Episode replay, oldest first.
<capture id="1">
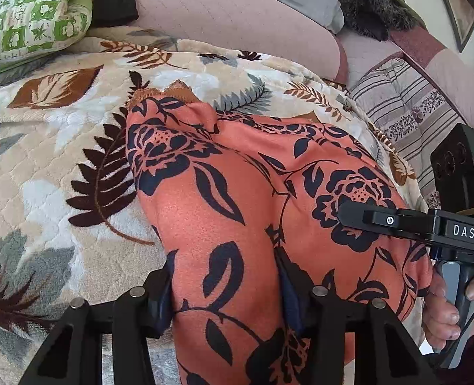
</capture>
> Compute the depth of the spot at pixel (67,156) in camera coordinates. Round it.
14 cm, roughly.
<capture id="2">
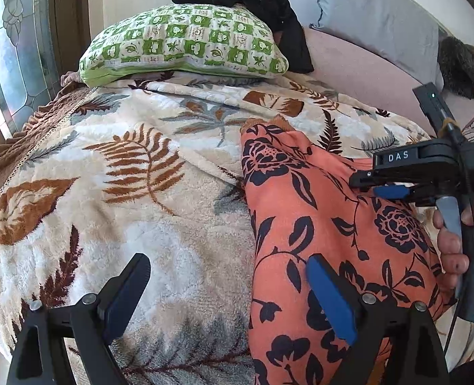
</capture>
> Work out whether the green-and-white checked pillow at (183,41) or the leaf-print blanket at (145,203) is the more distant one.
That's the green-and-white checked pillow.
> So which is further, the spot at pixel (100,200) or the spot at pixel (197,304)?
Probably the spot at pixel (100,200).
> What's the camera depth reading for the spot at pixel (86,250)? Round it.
15 cm, roughly.
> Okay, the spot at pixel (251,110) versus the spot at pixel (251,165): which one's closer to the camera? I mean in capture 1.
The spot at pixel (251,165) is in front.
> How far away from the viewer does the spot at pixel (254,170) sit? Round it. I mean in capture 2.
19 cm.
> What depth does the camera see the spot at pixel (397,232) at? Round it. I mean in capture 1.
Its depth is about 11 cm.
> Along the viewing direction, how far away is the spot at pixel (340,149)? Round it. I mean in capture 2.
I'd estimate 34 cm.
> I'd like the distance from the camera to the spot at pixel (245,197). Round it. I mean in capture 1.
Depth: 11 cm.
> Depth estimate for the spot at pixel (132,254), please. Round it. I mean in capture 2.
Roughly 16 cm from the viewpoint.
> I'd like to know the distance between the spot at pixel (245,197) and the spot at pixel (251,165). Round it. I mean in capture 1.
Around 3 cm, point to point.
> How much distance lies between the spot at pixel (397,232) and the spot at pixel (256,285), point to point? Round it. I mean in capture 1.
Estimated: 10 cm.
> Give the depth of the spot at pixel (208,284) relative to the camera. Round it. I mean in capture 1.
8 cm.
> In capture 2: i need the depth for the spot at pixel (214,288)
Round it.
15 cm or so.
